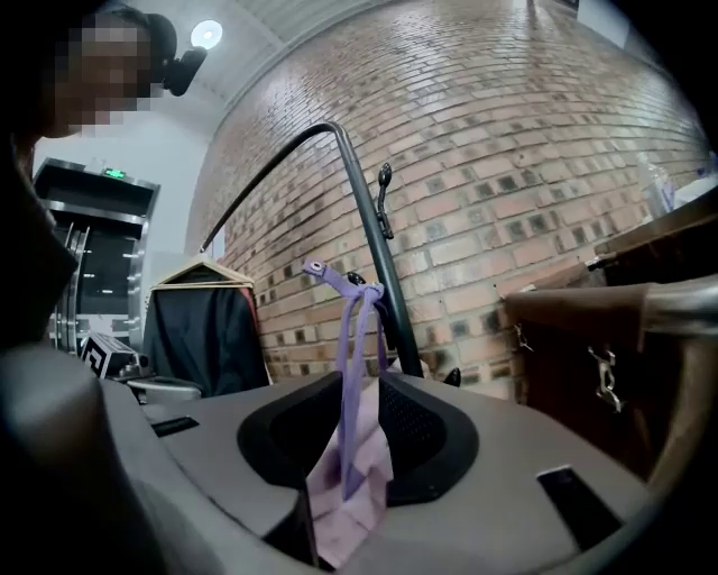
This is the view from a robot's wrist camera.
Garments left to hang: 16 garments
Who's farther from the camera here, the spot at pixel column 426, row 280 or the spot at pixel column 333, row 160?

The spot at pixel column 333, row 160.

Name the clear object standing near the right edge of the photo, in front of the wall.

A plastic bottle

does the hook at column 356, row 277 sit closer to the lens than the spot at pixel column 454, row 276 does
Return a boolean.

True

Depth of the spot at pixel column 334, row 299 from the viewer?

522 millimeters.

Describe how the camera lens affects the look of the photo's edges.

Fisheye distortion with dark corners

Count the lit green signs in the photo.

One

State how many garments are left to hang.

There are 16 garments left to hang.

